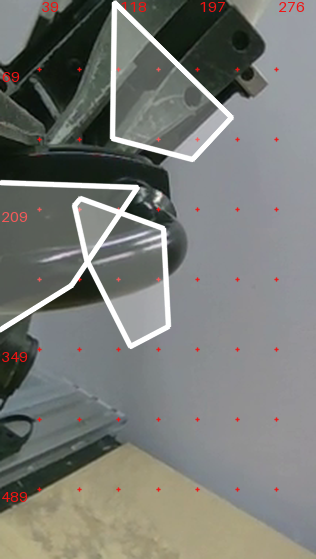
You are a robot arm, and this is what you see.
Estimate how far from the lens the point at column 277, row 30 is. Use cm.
The camera is 71.1 cm from the point at column 277, row 30.

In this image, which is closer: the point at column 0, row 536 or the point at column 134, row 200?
That's the point at column 134, row 200.

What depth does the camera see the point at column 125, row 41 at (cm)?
Roughly 22.0 cm from the viewpoint.

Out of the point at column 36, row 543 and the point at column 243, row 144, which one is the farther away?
The point at column 243, row 144 is the farther one.

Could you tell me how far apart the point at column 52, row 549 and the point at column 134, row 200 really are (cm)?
Somewhere around 43.8 cm.

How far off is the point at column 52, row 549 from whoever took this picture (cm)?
Approximately 49.9 cm.

